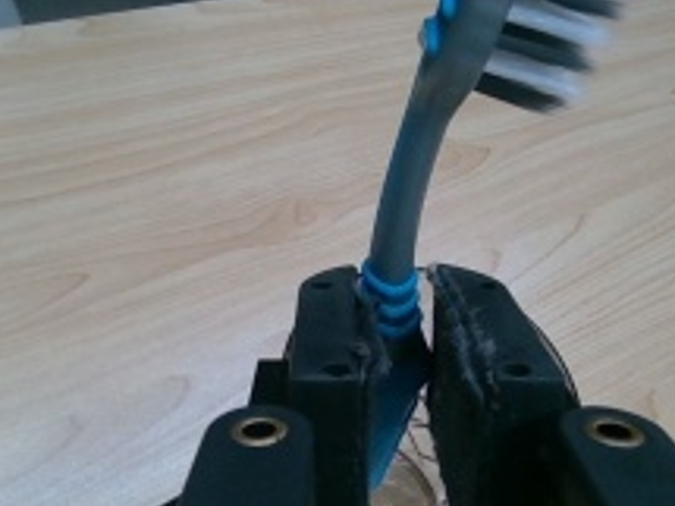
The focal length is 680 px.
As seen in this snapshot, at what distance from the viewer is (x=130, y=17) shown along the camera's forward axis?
402 mm

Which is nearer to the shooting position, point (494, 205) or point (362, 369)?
point (362, 369)

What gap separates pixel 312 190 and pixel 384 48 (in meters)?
0.139

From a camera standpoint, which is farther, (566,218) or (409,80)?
(409,80)

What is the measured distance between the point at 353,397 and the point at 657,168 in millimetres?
393

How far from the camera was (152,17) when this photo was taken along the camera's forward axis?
0.407 meters

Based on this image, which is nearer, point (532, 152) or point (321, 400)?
point (321, 400)

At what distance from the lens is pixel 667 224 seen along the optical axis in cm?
38.4

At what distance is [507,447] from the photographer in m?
0.076

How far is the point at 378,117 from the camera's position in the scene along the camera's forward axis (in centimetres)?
39.1

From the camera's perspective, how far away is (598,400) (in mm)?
298

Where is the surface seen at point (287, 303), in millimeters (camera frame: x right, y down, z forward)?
(-22, 22, 298)

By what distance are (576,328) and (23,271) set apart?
0.813 feet

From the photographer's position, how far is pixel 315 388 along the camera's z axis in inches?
3.03

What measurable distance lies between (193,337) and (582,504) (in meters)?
0.228

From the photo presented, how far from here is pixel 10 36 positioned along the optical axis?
0.370 meters

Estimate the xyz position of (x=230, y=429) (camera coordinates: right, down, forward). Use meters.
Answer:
(-0.011, 0.019, 0.072)
